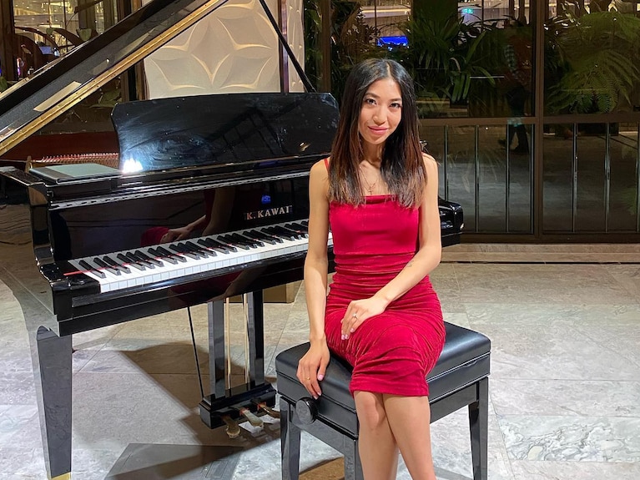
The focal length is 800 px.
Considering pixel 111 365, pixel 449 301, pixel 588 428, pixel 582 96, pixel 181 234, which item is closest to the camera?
pixel 181 234

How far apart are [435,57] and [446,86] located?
219mm

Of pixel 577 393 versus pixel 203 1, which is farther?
pixel 577 393

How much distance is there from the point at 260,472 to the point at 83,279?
3.08 ft

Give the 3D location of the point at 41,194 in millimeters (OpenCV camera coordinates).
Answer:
(-763, -126, 2194)

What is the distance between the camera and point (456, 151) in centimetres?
565

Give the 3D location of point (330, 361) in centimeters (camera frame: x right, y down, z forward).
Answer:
(3, 32, 213)

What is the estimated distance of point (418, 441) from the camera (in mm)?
1924

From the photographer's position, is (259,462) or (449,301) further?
(449,301)

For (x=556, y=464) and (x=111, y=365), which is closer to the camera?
(x=556, y=464)

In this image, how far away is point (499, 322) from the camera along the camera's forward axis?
4067 mm

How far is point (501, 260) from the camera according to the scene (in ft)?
17.3

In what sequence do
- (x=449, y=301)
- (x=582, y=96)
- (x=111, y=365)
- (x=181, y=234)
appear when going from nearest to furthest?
(x=181, y=234) → (x=111, y=365) → (x=449, y=301) → (x=582, y=96)

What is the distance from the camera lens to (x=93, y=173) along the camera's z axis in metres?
2.38

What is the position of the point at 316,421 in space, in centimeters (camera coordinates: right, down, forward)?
(-1, 48, 213)

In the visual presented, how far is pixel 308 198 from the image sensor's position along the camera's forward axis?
9.06 feet

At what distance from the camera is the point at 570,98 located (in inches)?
214

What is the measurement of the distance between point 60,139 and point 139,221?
1.34 m

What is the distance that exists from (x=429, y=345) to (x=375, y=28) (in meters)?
3.95

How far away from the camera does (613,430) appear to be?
2.87 meters

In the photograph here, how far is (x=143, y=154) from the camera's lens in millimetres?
2591

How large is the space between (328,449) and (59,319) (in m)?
1.13

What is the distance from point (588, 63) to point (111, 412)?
3959 mm
